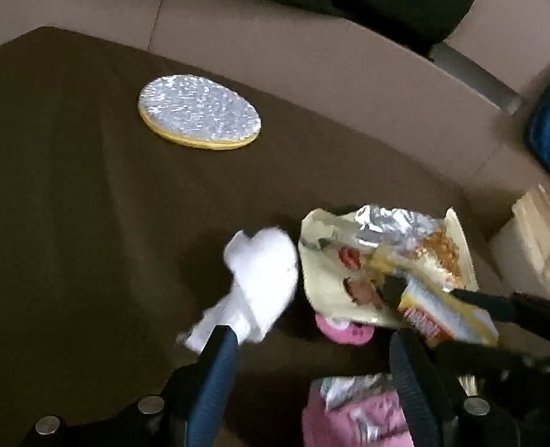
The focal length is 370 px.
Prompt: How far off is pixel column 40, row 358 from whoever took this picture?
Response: approx. 12.9 cm

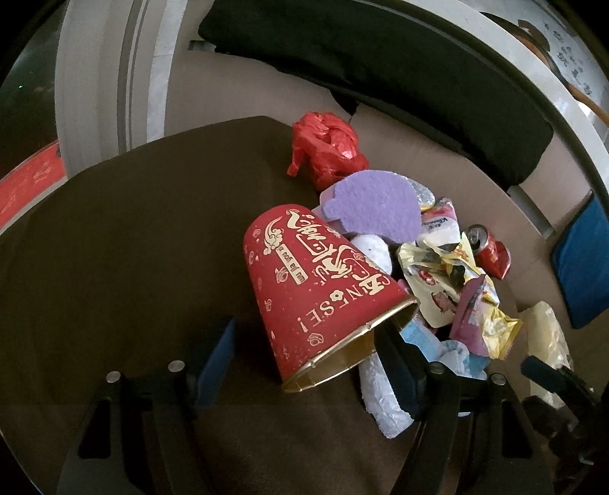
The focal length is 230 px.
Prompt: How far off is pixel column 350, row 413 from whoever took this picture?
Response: approx. 10.9 cm

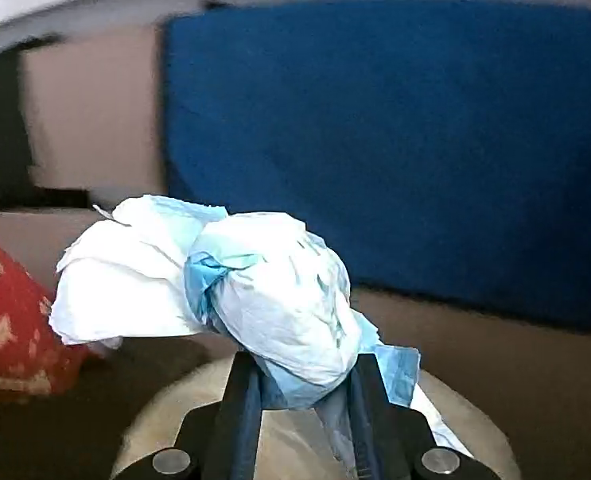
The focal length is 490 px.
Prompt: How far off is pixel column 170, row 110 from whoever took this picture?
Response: approx. 32.9 cm

